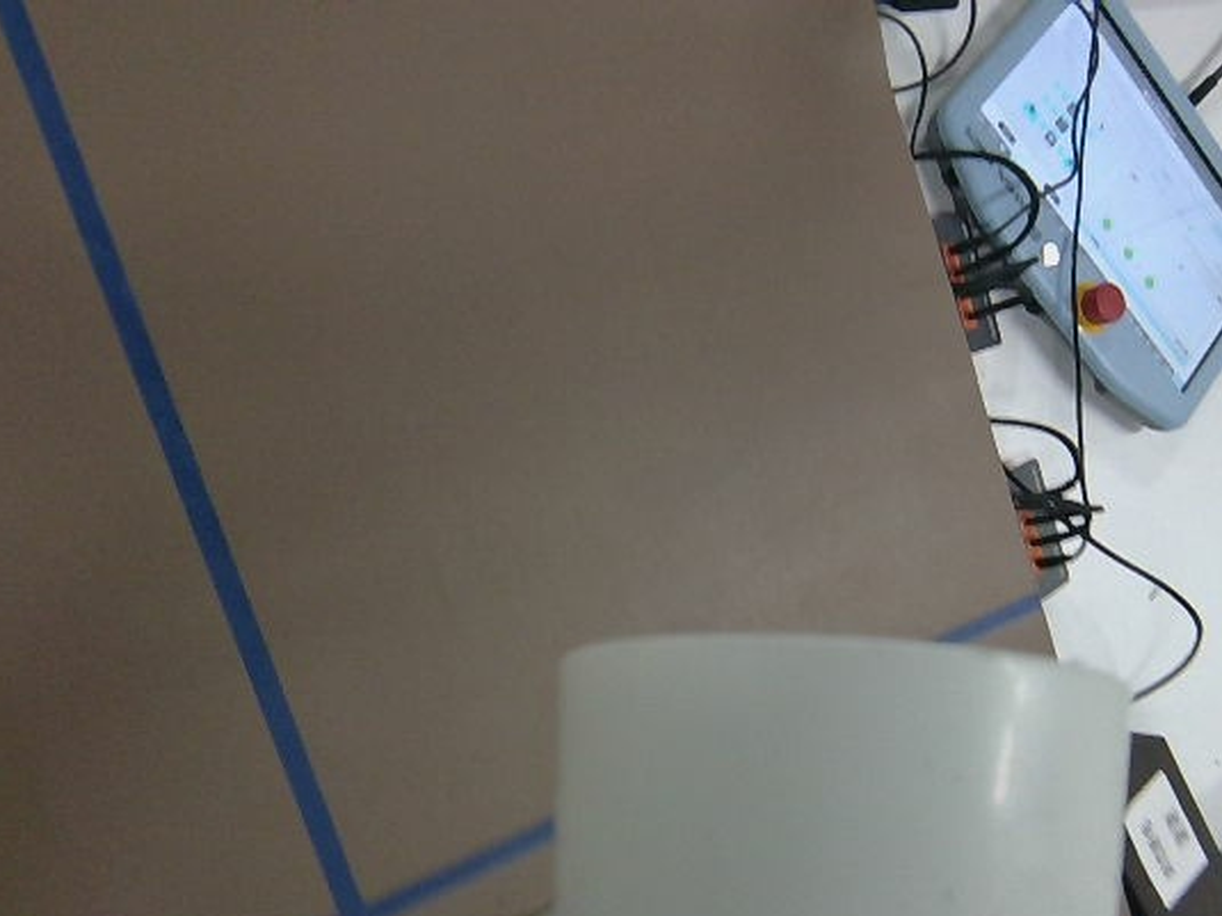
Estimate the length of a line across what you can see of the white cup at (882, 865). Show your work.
True size: about 6.3 cm
Edge pixels: (558, 865), (1120, 865)
Size in pixels = 1120 - 558 = 562 px
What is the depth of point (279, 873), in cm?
41.7
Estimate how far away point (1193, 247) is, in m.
0.802
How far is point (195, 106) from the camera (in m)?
0.415
